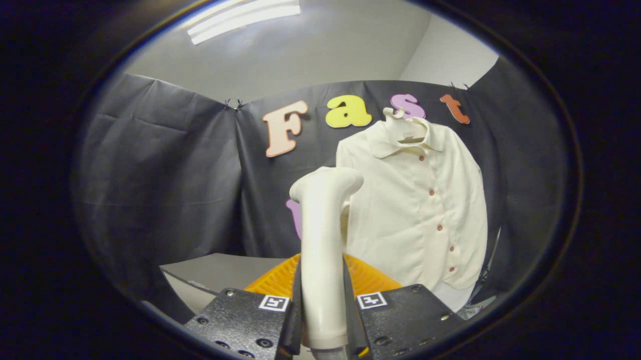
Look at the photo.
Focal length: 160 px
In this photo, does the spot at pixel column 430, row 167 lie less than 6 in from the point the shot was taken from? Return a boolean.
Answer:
False
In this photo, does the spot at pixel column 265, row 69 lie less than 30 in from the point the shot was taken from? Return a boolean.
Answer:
False
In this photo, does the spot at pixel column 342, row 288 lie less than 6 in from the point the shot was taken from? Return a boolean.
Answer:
True
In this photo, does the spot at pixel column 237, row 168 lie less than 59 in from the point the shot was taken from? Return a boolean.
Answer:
True
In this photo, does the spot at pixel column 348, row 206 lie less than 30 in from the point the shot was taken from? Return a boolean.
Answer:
True
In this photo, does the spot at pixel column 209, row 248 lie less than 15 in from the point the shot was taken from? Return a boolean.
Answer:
False
